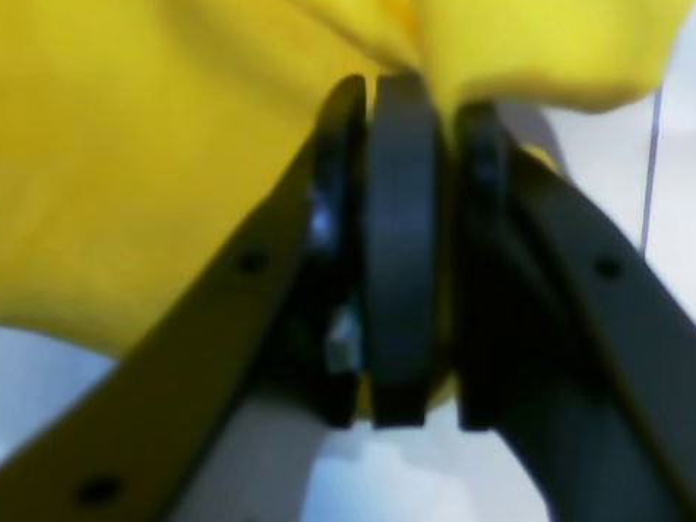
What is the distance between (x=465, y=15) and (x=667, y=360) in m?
0.063

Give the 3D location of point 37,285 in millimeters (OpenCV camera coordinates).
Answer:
(-70, 5, 192)

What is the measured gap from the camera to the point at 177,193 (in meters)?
0.174

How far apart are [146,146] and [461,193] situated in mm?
96

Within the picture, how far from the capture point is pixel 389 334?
0.093m

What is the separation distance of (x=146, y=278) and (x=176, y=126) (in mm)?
35

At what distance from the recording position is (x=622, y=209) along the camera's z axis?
0.173 meters

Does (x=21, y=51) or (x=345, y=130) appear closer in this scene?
(x=345, y=130)

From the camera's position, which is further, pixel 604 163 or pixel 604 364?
pixel 604 163

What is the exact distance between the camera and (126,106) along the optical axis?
17.2 cm

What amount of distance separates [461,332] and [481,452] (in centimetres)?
11.5

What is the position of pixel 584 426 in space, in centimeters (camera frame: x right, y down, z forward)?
(2.2, 1.5, 7.4)

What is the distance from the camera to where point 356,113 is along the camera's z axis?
10.6 centimetres

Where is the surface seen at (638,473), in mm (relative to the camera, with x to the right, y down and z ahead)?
(23, 17, 63)

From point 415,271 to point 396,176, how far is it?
0.036ft

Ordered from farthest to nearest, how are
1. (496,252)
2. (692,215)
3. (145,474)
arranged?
(692,215) → (496,252) → (145,474)

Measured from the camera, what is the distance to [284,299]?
0.269 feet

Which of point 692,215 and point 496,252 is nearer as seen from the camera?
point 496,252

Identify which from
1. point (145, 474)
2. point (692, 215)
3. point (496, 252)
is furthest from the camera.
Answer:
point (692, 215)

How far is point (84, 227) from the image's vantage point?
0.183 meters

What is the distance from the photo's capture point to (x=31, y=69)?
0.579 ft

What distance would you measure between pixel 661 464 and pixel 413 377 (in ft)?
0.125

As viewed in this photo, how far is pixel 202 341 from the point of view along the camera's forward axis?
7.7cm
